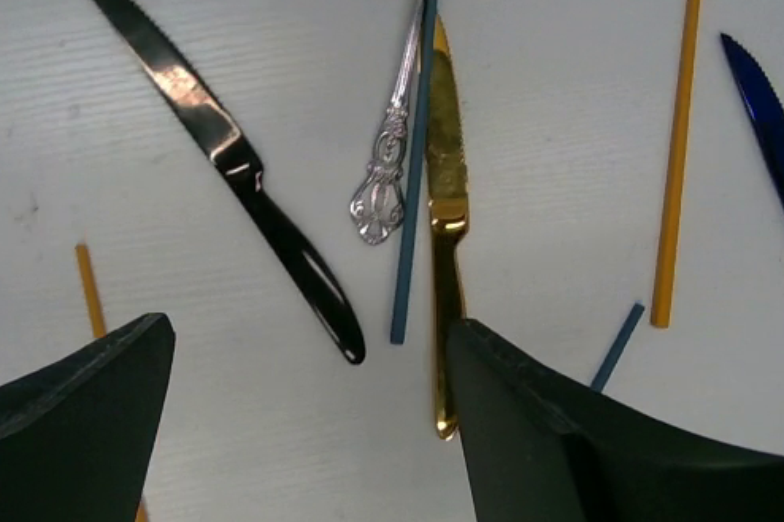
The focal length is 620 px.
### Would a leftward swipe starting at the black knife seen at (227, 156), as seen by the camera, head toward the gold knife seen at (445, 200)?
no

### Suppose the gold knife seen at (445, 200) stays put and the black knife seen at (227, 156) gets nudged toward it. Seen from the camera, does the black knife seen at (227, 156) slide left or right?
right

